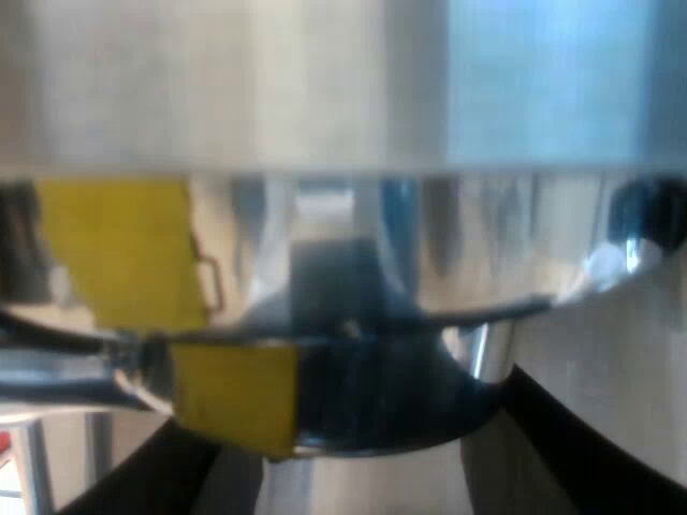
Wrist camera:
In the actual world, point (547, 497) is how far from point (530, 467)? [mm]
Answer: Roughly 5 millimetres.
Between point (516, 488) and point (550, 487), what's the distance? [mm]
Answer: Roughly 14 millimetres.
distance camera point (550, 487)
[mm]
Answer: Roughly 81 millimetres.
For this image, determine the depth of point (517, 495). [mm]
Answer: Roughly 94 millimetres.
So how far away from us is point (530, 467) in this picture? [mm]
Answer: Roughly 88 millimetres.
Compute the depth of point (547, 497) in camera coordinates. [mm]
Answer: Roughly 83 millimetres.
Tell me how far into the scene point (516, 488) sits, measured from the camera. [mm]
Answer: Roughly 95 millimetres.
